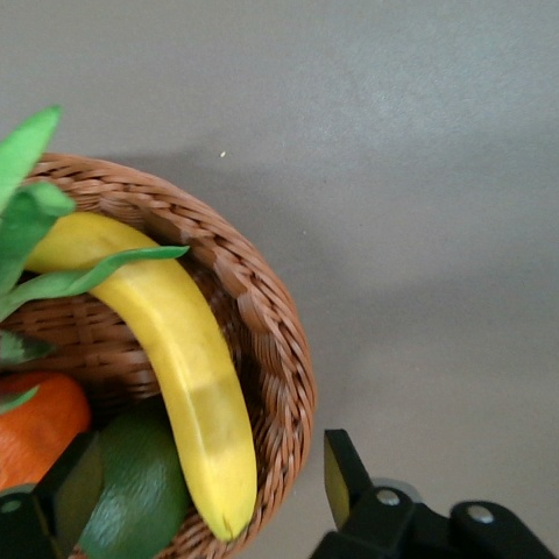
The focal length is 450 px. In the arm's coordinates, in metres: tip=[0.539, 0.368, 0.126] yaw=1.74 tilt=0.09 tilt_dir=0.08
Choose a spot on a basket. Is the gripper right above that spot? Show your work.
Basket: at (269, 338)
Spot straight below the gripper: (220, 375)
Gap right in the image ≈ 0.024 m
Gap up in the image ≈ 0.018 m
Image right, in the arm's axes = (cos(yaw), sin(yaw)) = (cos(1.74), sin(1.74)) = (-0.168, 0.986)
Image up, in the arm's axes = (-sin(yaw), cos(yaw)) = (-0.986, -0.168)
Move = gap right × image right + gap up × image up = 0.024 × (-0.168, 0.986) + 0.018 × (-0.986, -0.168) = (-0.022, 0.021) m
Goal = tip + move = (0.539, 0.368) + (-0.022, 0.021) = (0.517, 0.389) m
Distance to move = √((-0.022)² + 0.021²) = 0.030 m
Lined up (within 0.02 m)? 0.030 ≥ 0.02, so no
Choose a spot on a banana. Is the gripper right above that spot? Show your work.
Banana: at (184, 362)
Spot straight below the gripper: (220, 375)
Gap right in the image ≈ -0.017 m
Gap up in the image ≈ 0.008 m
Image right, in the arm's axes = (cos(yaw), sin(yaw)) = (cos(1.74), sin(1.74)) = (-0.168, 0.986)
Image up, in the arm's axes = (-sin(yaw), cos(yaw)) = (-0.986, -0.168)
Move = gap right × image right + gap up × image up = -0.017 × (-0.168, 0.986) + 0.008 × (-0.986, -0.168) = (-0.005, -0.018) m
Goal = tip + move = (0.539, 0.368) + (-0.005, -0.018) = (0.534, 0.350) m
Distance to move = √((-0.005)² + (-0.018)²) = 0.019 m
Lined up (within 0.02 m)? 0.019 < 0.02, so yes
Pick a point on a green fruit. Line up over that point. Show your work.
Green fruit: at (139, 495)
Spot straight below the gripper: (220, 375)
Gap right in the image ≈ -0.041 m
Gap up in the image ≈ -0.058 m
Image right, in the arm's axes = (cos(yaw), sin(yaw)) = (cos(1.74), sin(1.74)) = (-0.168, 0.986)
Image up, in the arm's axes = (-sin(yaw), cos(yaw)) = (-0.986, -0.168)
Move = gap right × image right + gap up × image up = -0.041 × (-0.168, 0.986) + (-0.058) × (-0.986, -0.168) = (0.064, -0.031) m
Goal = tip + move = (0.539, 0.368) + (0.064, -0.031) = (0.603, 0.337) m
Distance to move = √(0.064² + (-0.031)²) = 0.071 m
Lined up to begin with (within 0.02 m)? 0.071 ≥ 0.02, so no
